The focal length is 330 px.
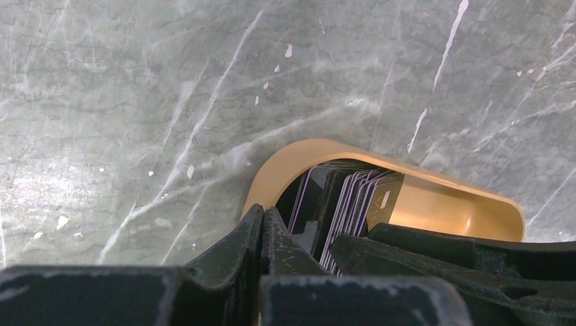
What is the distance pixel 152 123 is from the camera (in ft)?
0.531

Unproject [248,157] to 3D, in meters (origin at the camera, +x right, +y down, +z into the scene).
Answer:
(-0.022, -0.003, 0.184)

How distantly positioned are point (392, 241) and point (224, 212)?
0.094 meters

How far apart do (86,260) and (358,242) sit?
14.2 centimetres

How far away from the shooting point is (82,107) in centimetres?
14.9

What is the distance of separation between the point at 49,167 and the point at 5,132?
2.2 centimetres

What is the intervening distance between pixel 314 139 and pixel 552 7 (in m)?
0.190

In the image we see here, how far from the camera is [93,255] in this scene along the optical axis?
0.170 metres

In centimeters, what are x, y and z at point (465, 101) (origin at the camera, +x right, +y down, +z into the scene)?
(12.0, -4.2, 22.7)

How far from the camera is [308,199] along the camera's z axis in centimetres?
18.9

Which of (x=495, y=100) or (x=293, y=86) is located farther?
(x=495, y=100)

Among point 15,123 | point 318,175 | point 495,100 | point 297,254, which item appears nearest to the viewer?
point 297,254

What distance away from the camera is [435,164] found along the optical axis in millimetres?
234

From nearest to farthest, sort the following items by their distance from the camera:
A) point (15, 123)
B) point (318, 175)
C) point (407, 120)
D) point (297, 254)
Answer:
point (297, 254) → point (15, 123) → point (318, 175) → point (407, 120)

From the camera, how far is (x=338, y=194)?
194 mm

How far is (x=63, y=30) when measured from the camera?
139 mm

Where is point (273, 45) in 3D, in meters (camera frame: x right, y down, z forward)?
(-0.008, -0.061, 0.171)

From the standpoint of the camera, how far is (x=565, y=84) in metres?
0.256

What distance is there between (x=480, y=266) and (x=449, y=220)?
11.0 cm

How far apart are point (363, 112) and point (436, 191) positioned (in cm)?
8.6

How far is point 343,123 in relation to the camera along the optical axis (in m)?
0.199

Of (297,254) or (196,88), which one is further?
(196,88)

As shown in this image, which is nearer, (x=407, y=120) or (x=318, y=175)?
(x=318, y=175)
